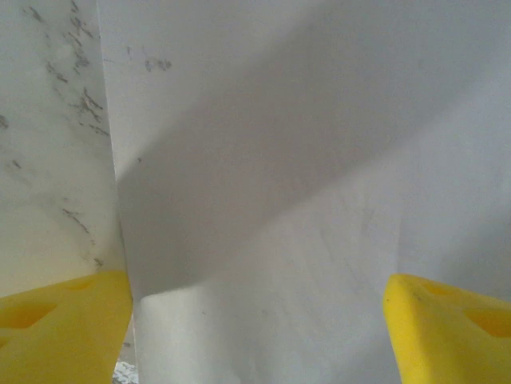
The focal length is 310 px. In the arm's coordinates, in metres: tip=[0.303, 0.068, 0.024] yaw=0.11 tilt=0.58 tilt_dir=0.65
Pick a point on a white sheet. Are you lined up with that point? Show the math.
White sheet: pixel (303, 145)
Going straight down, the gripper lands at: (235, 267)
Gap right in the image ~ 0.026 m
Gap up in the image ~ 0.041 m
Image right, in the arm's axes = (cos(yaw), sin(yaw)) = (cos(0.11), sin(0.11)) = (0.994, 0.110)
Image up, in the arm's axes = (-sin(yaw), cos(yaw)) = (-0.110, 0.994)
Move = gap right * image right + gap up * image up = 0.026 * (0.994, 0.110) + 0.041 * (-0.110, 0.994) = (0.021, 0.044) m
Goal = tip + move = (0.303, 0.068) + (0.021, 0.044) = (0.324, 0.112) m
Distance to move = sqrt(0.021**2 + 0.044**2) = 0.049 m
Lined up (within 0.02 m)? 0.049 >= 0.02, so no
